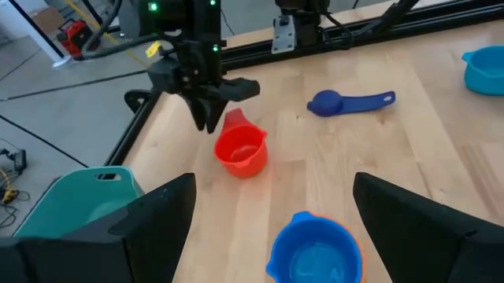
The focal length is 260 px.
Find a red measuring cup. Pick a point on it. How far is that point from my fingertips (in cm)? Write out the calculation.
Where the fingertips would meet: pixel (277, 188), depth ≈ 11.0 cm
Red measuring cup: pixel (240, 148), depth ≈ 40.3 cm
Ahead = object depth - fingertip depth = 40.3 - 11.0 = 29.3 cm
Right of the fingertips ≈ -3.1 cm
Down from the fingertips ≈ -1.1 cm
Distance = sqrt(ahead^2 + right^2 + down^2) = sqrt(29.3^2 + (-3.1)^2 + (-1.1)^2) = 29.5 cm
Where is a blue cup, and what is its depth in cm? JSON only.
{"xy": [316, 251], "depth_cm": 26.7}
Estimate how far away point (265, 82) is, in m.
0.53
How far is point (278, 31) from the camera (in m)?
0.60
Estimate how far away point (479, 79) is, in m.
0.34
